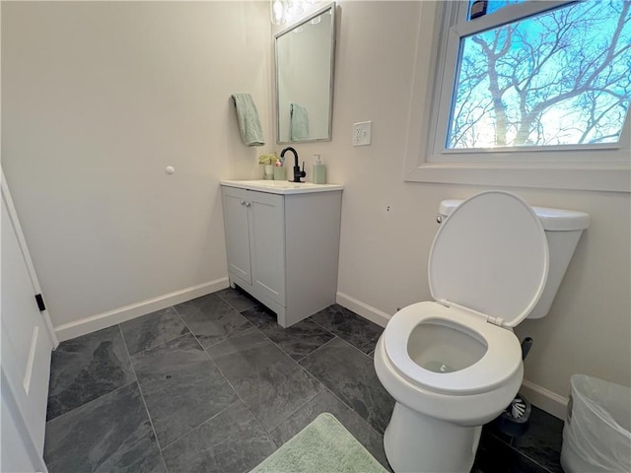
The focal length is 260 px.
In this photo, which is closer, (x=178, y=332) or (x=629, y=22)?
(x=629, y=22)

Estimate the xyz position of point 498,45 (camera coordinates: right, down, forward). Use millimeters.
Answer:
(730, -762, 1041)

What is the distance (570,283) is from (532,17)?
3.23ft

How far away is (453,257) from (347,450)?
801 mm

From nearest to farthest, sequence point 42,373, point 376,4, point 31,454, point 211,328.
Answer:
point 31,454
point 42,373
point 376,4
point 211,328

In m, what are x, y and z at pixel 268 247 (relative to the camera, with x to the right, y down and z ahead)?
(-0.27, 0.07, 1.53)

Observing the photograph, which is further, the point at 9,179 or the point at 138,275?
the point at 138,275

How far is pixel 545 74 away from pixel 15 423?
202 centimetres

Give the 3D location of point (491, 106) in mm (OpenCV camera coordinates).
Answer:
(735, -541, 1088)

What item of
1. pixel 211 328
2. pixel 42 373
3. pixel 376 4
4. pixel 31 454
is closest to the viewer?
pixel 31 454

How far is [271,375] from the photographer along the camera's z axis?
123 centimetres

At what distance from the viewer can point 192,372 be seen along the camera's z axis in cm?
124

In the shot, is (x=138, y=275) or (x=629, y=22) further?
(x=138, y=275)

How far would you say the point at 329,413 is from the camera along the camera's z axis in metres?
1.05

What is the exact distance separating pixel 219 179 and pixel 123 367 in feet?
3.96

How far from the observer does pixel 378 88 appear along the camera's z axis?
1354 millimetres

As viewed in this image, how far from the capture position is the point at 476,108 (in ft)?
3.70

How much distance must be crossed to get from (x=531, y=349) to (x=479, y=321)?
40 cm

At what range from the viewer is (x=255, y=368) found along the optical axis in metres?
1.27

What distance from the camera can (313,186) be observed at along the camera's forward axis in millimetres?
1519

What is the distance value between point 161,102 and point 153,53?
0.24 metres

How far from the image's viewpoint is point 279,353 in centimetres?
137

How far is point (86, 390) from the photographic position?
1136 millimetres
